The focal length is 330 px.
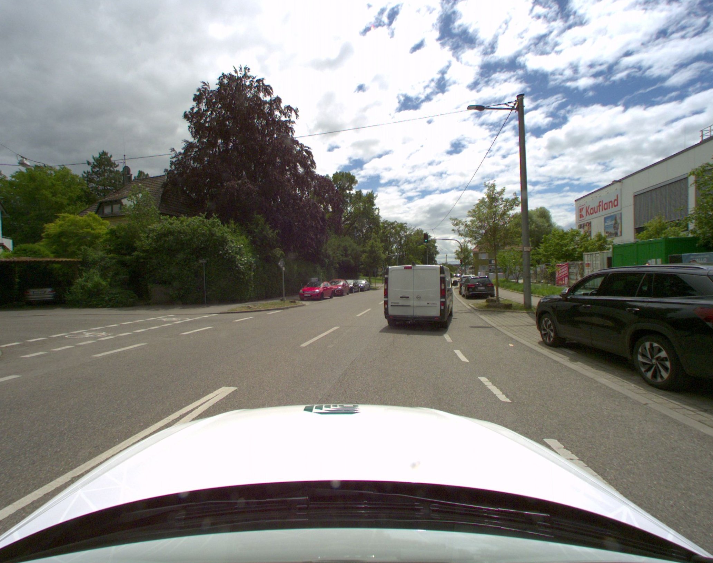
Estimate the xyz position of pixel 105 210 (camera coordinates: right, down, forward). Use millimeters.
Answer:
(-21922, -6146, 27102)

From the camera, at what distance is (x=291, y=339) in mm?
8202

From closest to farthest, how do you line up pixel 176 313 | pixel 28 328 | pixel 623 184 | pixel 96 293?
pixel 28 328 < pixel 176 313 < pixel 96 293 < pixel 623 184

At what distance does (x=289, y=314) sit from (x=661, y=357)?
494 inches

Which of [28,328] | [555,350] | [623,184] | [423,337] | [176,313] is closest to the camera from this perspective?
[555,350]

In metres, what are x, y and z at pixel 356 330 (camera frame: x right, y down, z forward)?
(-0.05, 1.40, 9.80)

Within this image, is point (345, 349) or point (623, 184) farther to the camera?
point (623, 184)

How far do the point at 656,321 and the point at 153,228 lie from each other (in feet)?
73.7

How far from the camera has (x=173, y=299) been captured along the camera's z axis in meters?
19.5

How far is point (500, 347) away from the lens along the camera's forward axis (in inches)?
299

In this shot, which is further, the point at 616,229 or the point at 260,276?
the point at 616,229

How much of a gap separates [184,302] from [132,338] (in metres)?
11.5

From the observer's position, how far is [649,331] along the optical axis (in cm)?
523

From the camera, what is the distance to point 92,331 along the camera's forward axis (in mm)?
10614

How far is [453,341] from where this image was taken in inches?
322

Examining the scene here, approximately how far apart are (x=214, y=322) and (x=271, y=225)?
14595 mm

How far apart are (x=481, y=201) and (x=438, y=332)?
33.8ft

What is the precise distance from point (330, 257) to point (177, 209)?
57.6 feet

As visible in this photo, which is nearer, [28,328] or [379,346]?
[379,346]

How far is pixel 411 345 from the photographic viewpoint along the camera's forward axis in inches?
307

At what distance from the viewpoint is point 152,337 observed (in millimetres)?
9628

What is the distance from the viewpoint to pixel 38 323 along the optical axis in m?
12.1

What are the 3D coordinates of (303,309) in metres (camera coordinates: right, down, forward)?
(-2.84, 1.44, 17.24)
